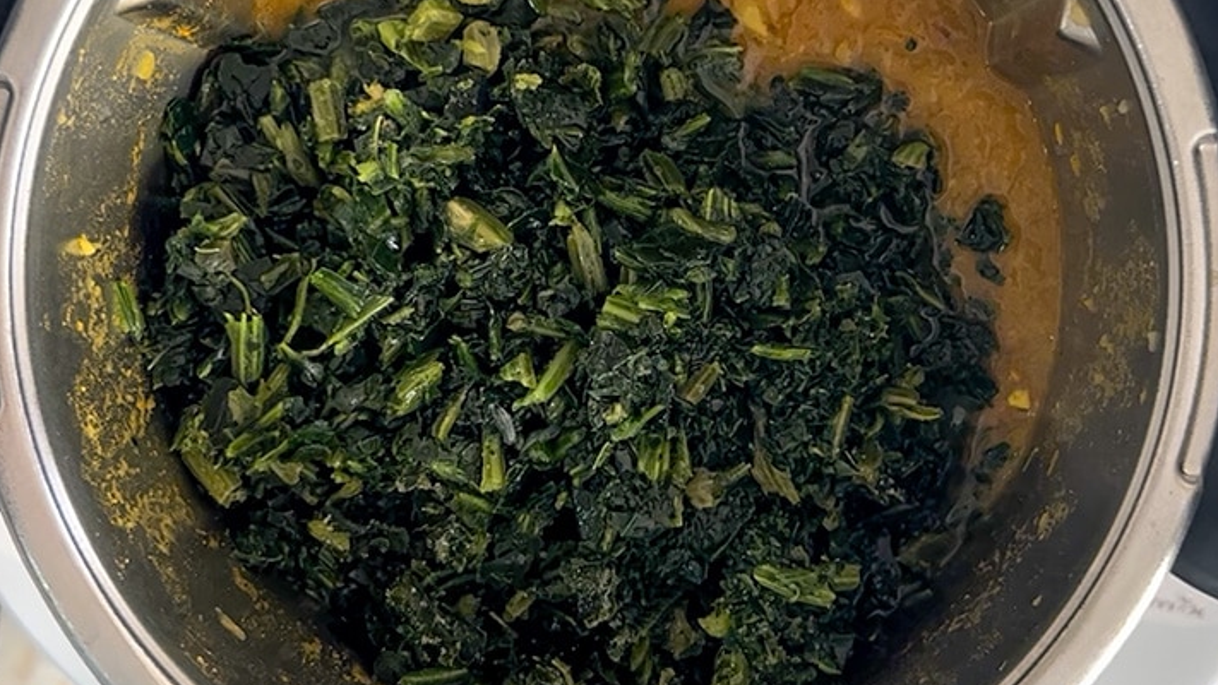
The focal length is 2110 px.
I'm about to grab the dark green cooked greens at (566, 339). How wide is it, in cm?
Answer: Around 12.7 centimeters, I'd say.
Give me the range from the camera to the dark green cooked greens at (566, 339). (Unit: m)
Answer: Estimated at 0.363 meters.
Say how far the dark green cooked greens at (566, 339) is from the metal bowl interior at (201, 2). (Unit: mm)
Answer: roughly 83 millimeters
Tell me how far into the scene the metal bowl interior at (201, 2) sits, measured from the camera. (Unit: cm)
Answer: Approximately 33.9 centimeters.
